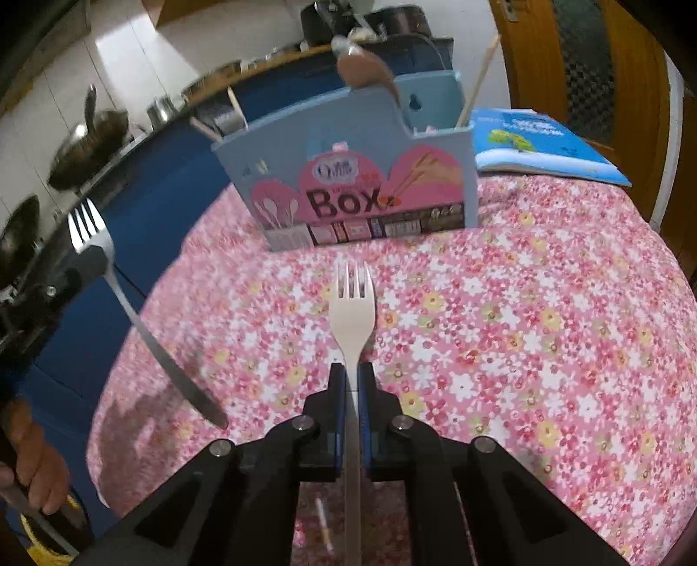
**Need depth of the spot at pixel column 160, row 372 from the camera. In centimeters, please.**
Estimated at 18.3 centimeters.

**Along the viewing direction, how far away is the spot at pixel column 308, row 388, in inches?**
5.4 inches or so.

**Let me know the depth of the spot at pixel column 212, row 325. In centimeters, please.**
Looks like 19.7 centimeters.

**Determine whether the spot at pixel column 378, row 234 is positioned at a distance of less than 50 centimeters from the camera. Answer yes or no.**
yes

